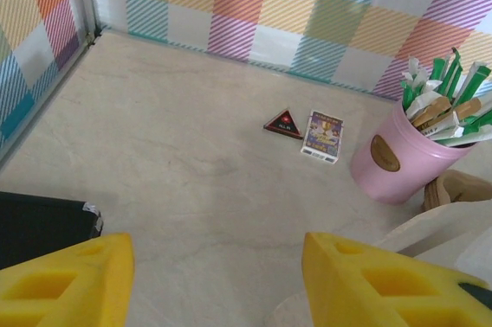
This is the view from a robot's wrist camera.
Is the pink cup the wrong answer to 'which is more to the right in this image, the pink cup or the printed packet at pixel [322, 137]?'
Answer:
No
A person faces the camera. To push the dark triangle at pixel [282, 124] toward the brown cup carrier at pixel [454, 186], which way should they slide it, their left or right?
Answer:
Left
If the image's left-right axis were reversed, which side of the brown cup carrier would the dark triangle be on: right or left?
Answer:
Right
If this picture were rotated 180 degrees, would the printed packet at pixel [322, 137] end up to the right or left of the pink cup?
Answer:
Right
